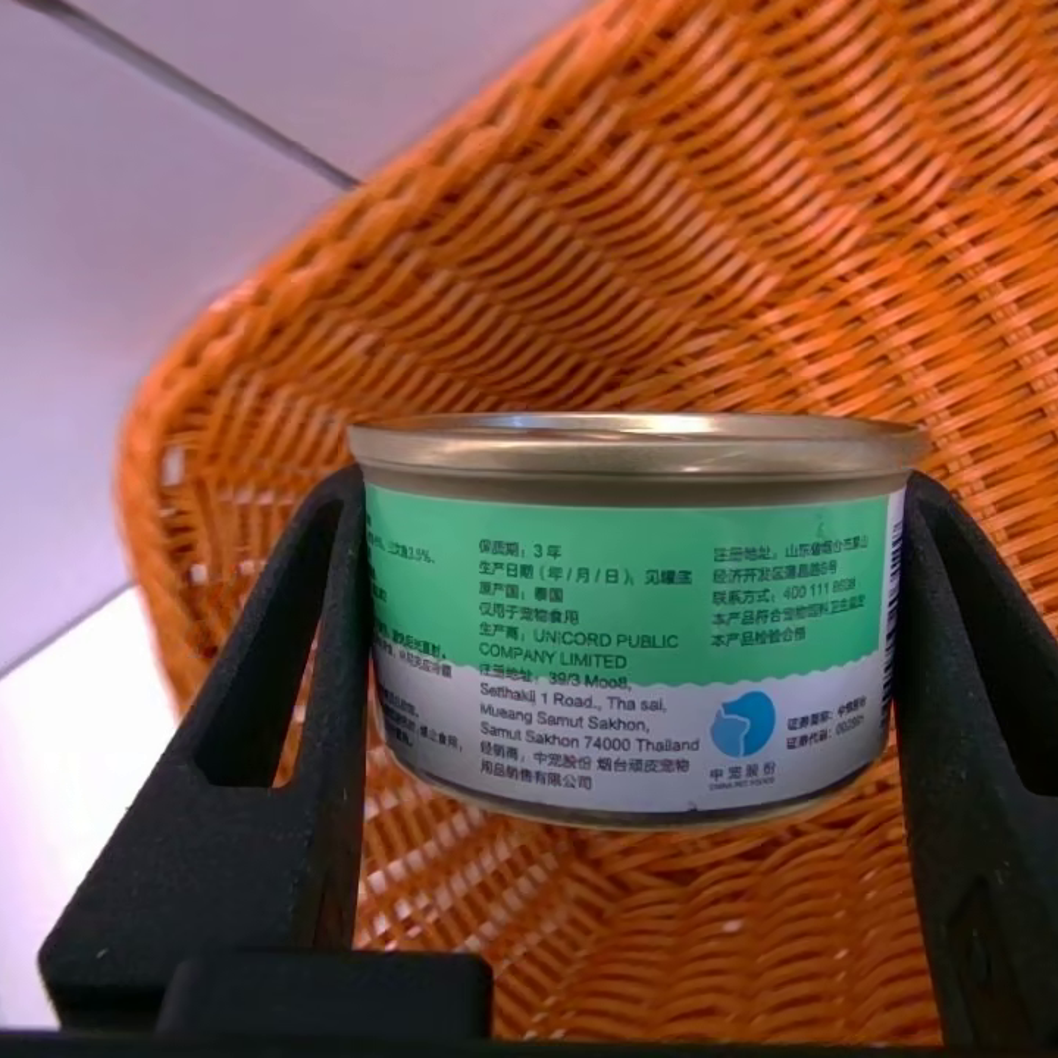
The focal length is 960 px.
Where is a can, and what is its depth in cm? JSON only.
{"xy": [629, 617], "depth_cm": 9.2}
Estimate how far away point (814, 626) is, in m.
0.096
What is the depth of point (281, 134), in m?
0.171
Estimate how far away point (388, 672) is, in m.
0.109
